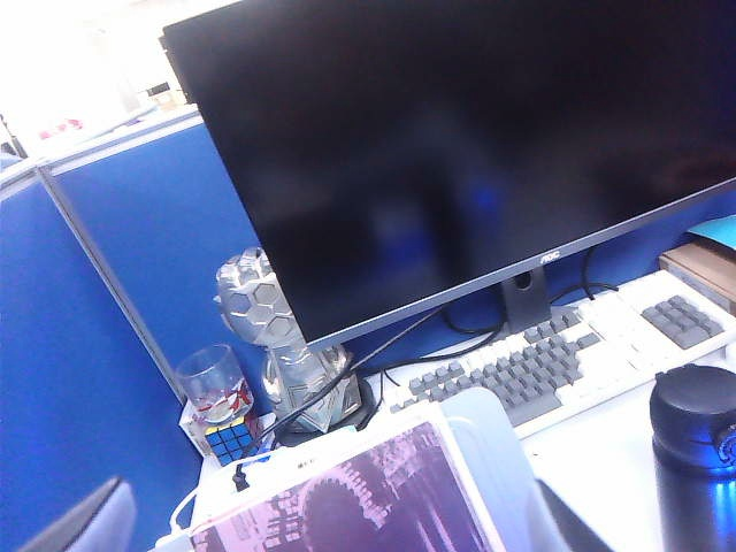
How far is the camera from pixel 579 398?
2.015 feet

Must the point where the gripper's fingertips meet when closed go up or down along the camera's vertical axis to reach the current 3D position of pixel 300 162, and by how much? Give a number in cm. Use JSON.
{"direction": "up", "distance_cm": 15.3}

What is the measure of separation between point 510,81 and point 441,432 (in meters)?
0.38

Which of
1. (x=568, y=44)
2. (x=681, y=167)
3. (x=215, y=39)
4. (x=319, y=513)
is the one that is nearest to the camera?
(x=319, y=513)

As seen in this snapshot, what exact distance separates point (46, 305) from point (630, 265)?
0.79 m

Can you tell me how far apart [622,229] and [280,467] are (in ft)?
1.65

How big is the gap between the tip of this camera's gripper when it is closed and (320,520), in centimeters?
21.7

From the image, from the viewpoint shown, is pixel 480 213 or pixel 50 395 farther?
pixel 480 213

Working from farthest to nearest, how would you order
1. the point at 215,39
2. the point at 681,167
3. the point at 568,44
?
the point at 681,167
the point at 568,44
the point at 215,39

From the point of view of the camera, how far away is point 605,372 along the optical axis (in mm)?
630

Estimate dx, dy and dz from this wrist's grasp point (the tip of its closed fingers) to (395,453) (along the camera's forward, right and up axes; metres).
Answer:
(0.203, 0.019, -0.063)

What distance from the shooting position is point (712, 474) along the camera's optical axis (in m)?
0.33

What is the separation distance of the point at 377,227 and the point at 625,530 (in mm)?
383

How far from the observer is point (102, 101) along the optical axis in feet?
12.30

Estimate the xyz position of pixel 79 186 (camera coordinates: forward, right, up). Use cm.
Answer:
(64.9, -36.8, 11.2)

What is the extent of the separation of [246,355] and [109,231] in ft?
0.82

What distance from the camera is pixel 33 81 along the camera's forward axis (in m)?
3.44

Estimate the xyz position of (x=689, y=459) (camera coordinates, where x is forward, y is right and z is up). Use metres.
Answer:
(0.334, 0.198, -0.116)

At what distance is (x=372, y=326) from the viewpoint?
2.013ft

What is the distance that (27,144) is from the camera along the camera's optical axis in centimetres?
337.5

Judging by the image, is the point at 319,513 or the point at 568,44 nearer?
the point at 319,513

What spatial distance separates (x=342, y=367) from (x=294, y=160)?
28.9 cm

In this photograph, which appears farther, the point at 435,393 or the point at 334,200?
the point at 435,393

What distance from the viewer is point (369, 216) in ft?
1.83

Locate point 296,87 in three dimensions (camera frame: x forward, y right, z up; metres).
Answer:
(0.495, -0.077, 0.179)

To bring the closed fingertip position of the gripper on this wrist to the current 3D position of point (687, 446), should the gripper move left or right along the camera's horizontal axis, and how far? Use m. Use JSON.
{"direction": "right", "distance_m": 0.204}

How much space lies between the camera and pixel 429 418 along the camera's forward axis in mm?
304
